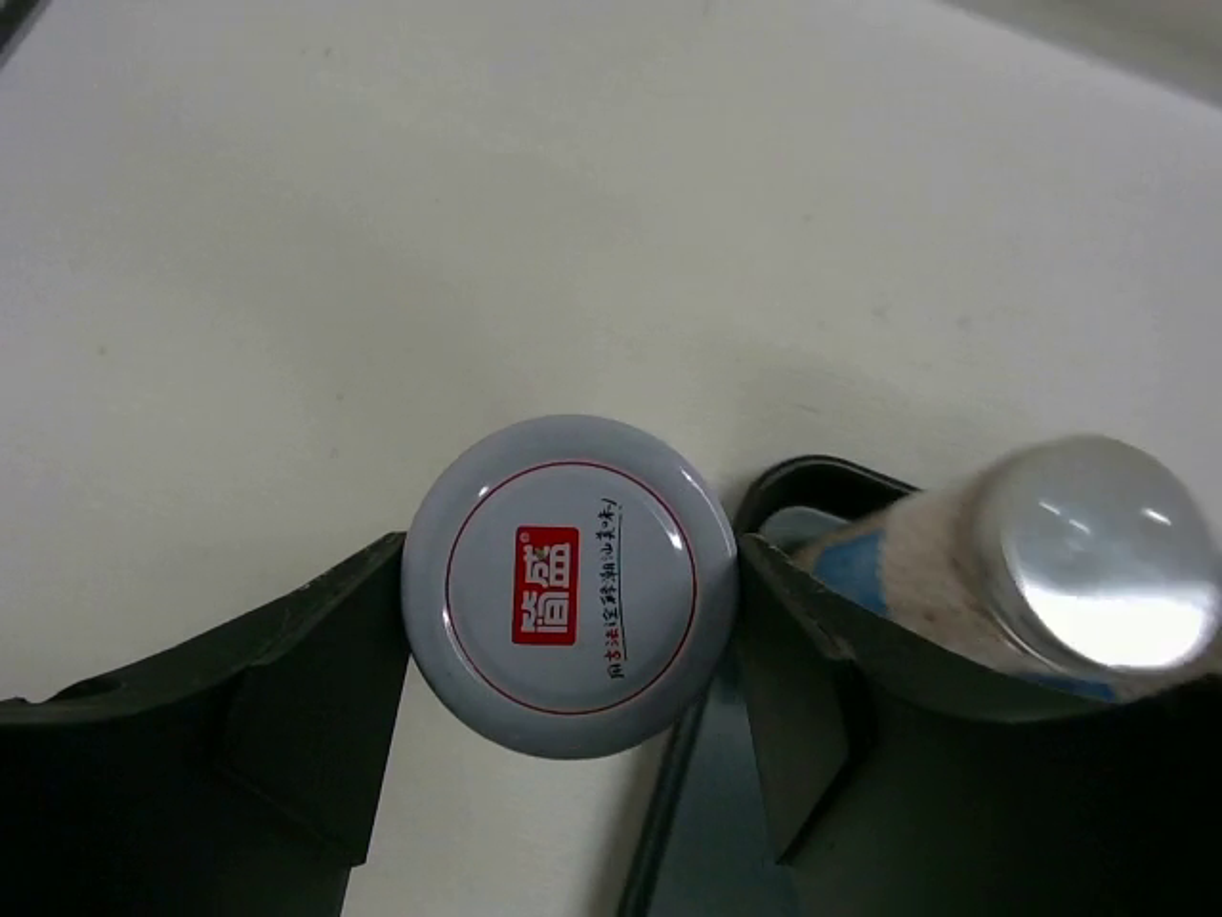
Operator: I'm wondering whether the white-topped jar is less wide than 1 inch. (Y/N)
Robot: N.
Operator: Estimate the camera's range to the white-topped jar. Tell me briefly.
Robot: Depth: 5.2 inches.
